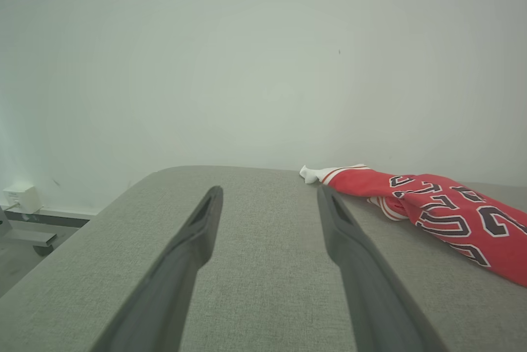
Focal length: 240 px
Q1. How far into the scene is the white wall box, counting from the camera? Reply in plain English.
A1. Its depth is about 73.4 centimeters.

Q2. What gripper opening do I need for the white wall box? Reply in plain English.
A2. Looks like 9.3 centimeters.

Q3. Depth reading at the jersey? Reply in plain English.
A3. The camera is 24.4 centimeters from the jersey.

